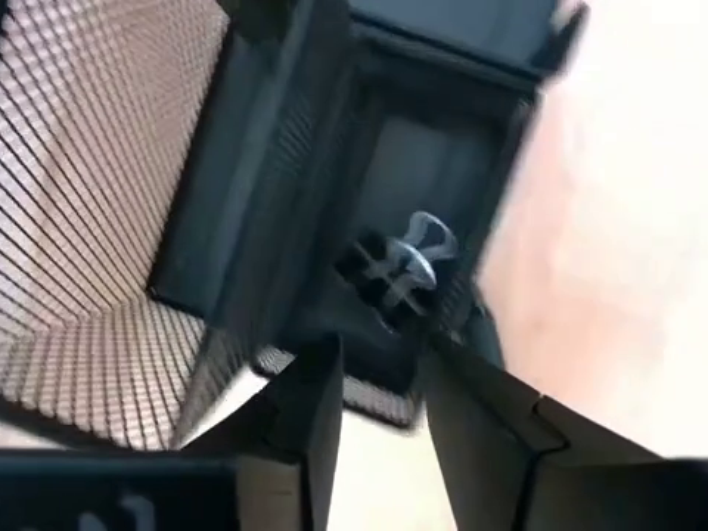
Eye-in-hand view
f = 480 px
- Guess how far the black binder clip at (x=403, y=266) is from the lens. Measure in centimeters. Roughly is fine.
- Seen from the camera, the black binder clip at (x=403, y=266) lies at a depth of 17 cm.
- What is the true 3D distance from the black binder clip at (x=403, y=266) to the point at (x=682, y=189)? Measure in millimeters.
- As the crow flies, the black binder clip at (x=403, y=266) to the point at (x=682, y=189) is 97 mm.
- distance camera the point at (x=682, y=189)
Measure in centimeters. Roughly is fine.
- Looking through the camera, the point at (x=682, y=189) is about 17 cm away.
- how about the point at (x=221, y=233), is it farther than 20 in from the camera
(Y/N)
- N
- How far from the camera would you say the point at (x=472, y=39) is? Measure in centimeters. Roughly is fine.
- Relative to the camera, the point at (x=472, y=39) sits at a depth of 16 cm.
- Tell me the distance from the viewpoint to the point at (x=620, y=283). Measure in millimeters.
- Seen from the camera, the point at (x=620, y=283) lies at a depth of 170 mm.
